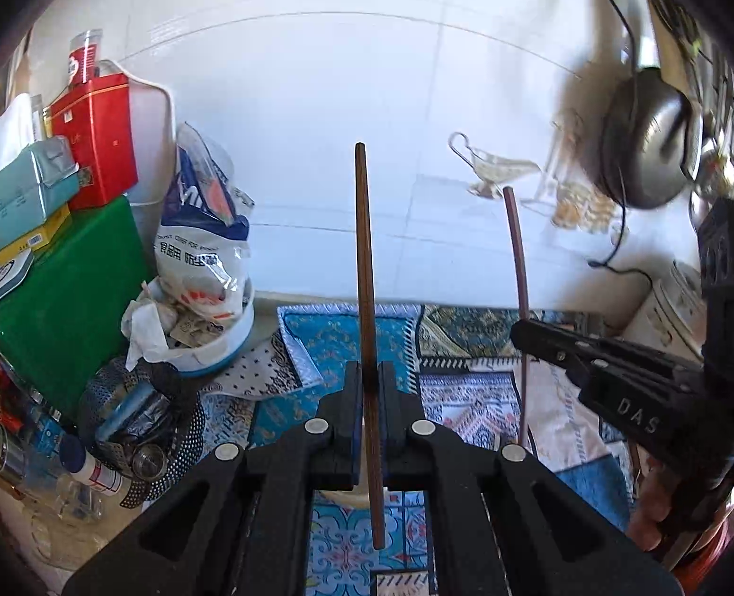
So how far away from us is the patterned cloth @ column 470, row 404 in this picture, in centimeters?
40.3 cm.
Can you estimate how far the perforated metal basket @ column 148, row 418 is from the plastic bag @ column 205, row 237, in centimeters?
23.4 cm.
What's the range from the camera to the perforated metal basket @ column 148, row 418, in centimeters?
26.0 cm.
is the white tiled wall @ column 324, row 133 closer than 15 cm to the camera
Nope.
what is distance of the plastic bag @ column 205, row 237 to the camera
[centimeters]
28.8 cm.
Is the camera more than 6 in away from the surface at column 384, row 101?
Yep.
